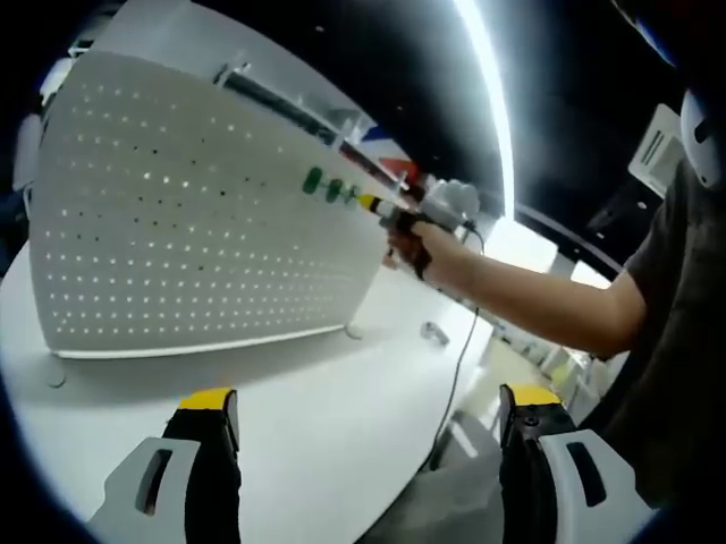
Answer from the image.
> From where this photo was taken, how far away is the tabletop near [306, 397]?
Roughly 0.359 m
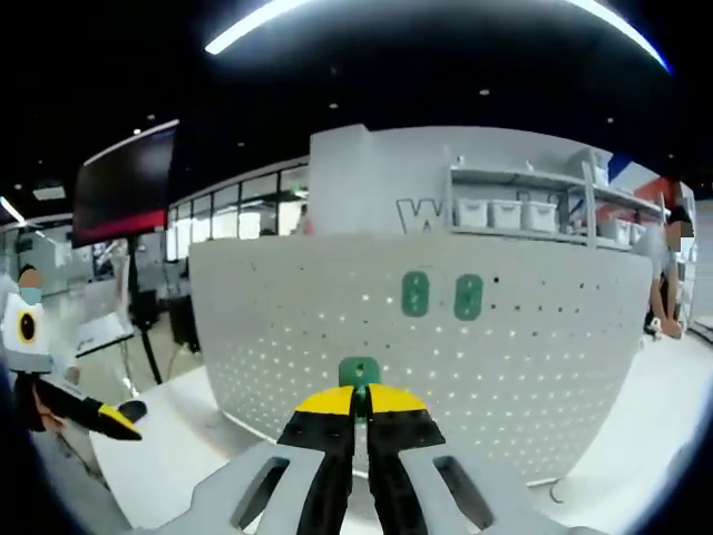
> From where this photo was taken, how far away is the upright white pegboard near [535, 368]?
Roughly 0.186 m
